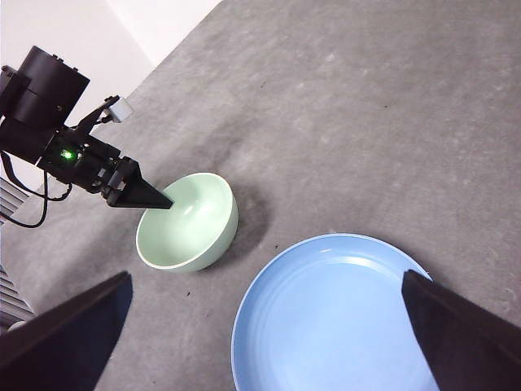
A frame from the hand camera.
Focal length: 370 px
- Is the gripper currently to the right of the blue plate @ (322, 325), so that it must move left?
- no
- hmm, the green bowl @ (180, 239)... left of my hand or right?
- left
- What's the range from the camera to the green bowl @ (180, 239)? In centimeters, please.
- roughly 50.1 centimeters
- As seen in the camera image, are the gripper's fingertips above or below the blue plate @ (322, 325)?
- above
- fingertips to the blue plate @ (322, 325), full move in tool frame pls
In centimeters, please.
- right: 5.4 centimeters, down: 17.6 centimeters, forward: 18.2 centimeters
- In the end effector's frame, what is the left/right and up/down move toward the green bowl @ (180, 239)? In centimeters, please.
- left: 11.8 centimeters, down: 16.7 centimeters
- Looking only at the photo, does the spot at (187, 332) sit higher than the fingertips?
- no
